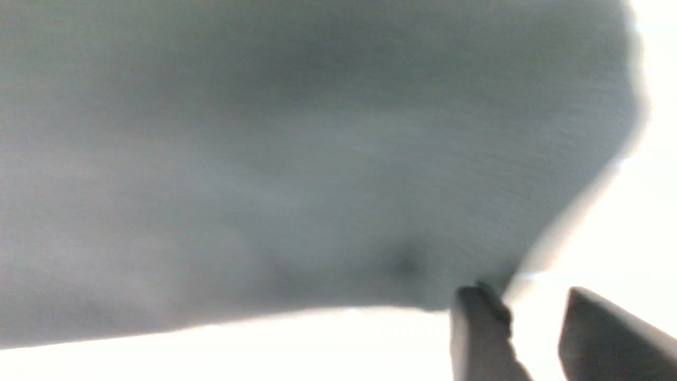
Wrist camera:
distance from camera to pixel (42, 172):
122 millimeters
farther one between pixel (478, 62) and pixel (331, 272):
Pixel (331, 272)
pixel (266, 215) depth:
136 millimeters
pixel (153, 243) camera distance:
135 millimeters
